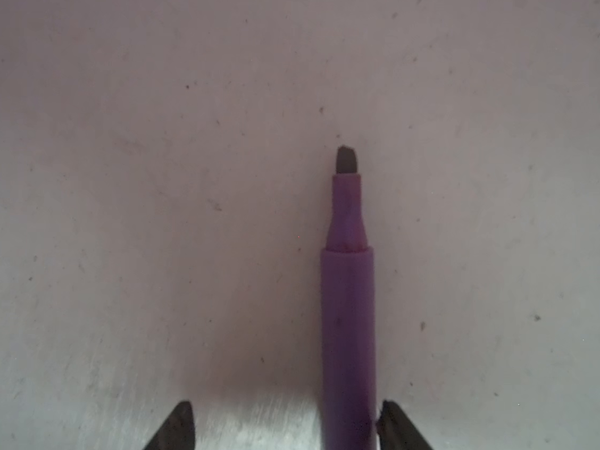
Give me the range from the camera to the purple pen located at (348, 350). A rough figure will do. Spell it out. One hundred two millimetres.
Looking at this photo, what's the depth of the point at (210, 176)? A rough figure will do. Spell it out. One hundred two millimetres.
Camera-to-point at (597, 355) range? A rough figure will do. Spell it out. One hundred thirteen millimetres.
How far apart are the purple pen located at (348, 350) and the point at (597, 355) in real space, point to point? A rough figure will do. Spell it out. Seventy-eight millimetres.
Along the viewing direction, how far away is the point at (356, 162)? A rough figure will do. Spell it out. One hundred four millimetres.
